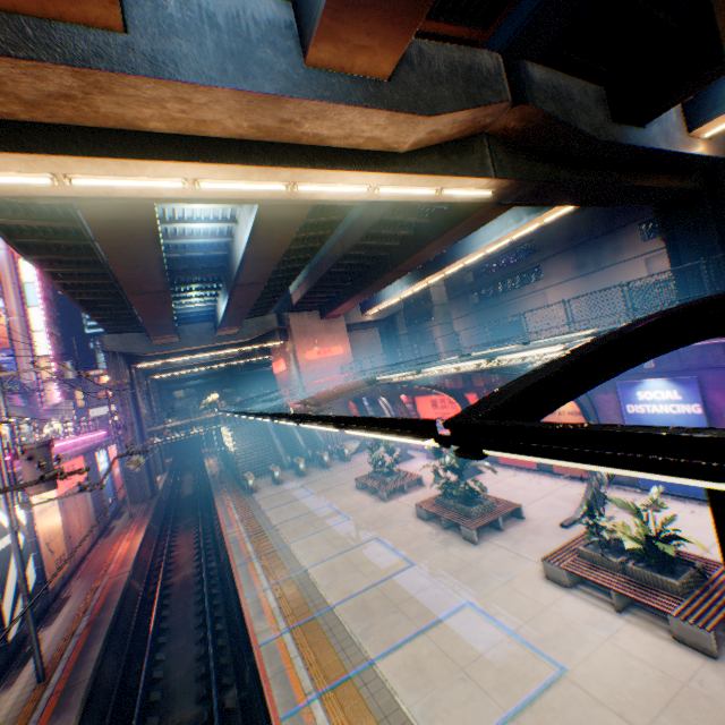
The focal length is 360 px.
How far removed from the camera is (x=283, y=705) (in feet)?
27.7

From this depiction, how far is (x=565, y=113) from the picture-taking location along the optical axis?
11562mm

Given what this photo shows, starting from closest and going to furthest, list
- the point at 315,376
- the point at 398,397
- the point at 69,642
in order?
the point at 69,642 → the point at 398,397 → the point at 315,376

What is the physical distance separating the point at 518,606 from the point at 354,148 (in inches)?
518

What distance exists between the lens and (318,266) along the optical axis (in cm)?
2958

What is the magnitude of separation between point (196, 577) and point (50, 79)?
66.5 feet

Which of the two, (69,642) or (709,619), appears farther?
(69,642)

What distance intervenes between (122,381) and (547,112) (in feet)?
119

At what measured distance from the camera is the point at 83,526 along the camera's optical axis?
70.3 ft

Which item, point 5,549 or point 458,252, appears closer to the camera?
point 5,549

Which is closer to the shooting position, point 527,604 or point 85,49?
point 85,49

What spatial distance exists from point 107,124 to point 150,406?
4589 centimetres

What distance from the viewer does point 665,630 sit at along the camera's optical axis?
26.8 ft

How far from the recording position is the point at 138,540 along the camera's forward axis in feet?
72.8

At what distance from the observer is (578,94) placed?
39.3ft

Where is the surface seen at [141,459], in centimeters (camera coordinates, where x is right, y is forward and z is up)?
(-772, 1264, -338)

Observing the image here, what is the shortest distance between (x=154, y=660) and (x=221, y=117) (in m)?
17.0

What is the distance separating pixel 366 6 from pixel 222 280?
2041 centimetres

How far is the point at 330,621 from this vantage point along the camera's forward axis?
36.1 ft

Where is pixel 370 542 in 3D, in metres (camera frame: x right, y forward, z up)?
(0.36, 15.43, -7.64)

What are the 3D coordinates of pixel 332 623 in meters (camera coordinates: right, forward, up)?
(-0.90, 10.88, -7.83)

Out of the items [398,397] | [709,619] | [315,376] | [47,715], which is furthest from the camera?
[315,376]

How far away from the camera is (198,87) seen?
6805 millimetres
